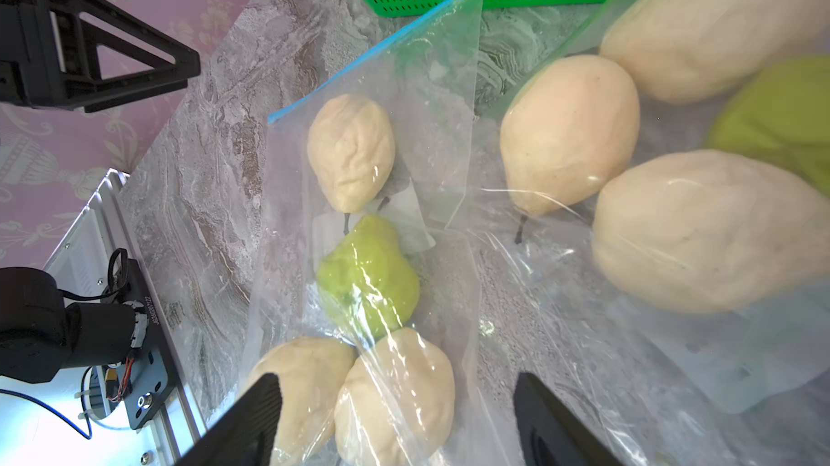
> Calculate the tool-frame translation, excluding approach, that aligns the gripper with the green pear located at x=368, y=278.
Left: 1.9 centimeters, then down: 3.7 centimeters
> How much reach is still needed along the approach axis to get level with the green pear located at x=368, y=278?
Approximately 10.3 centimeters
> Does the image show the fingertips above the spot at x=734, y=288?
No
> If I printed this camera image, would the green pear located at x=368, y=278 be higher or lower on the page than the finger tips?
Higher
